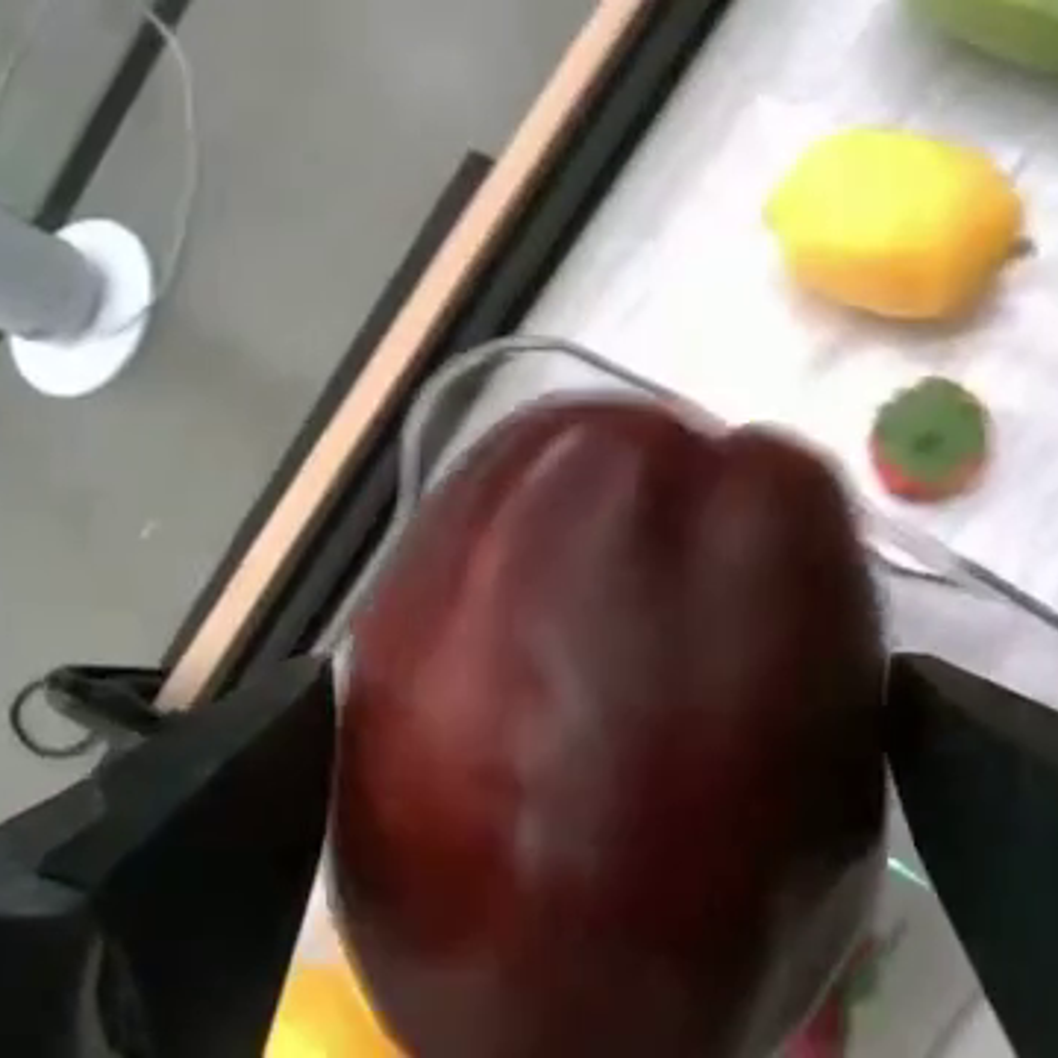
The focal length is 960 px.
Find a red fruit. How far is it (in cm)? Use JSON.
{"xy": [609, 812], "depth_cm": 8.5}
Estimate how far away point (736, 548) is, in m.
0.092
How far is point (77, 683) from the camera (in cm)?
34.9
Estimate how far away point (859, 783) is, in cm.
9.8
